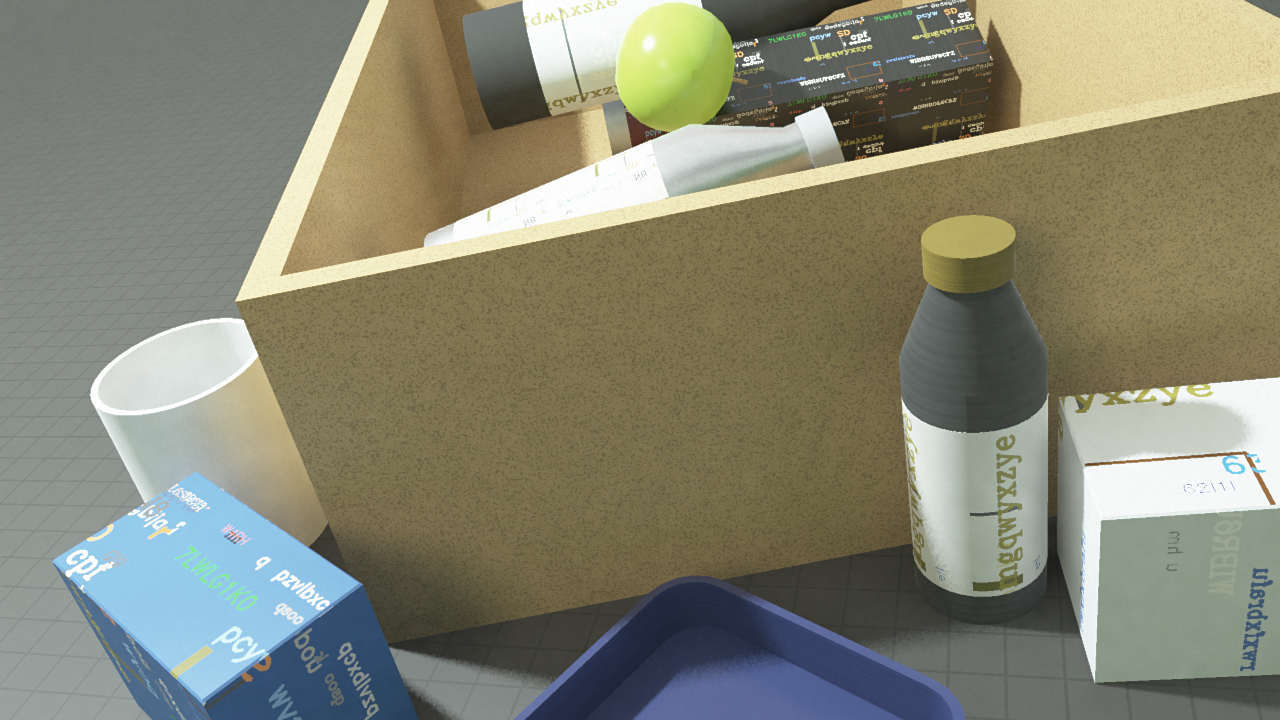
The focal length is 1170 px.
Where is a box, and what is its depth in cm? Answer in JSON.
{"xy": [230, 616], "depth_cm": 40.4}
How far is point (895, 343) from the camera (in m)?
0.439
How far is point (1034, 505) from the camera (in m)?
0.423
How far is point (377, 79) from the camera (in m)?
0.658
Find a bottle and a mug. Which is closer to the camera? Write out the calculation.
Bottle: at (976, 428), depth: about 39.8 cm
Mug: at (207, 424), depth: about 50.9 cm
Compare the depths: 39.8 < 50.9
Closer to the camera: bottle
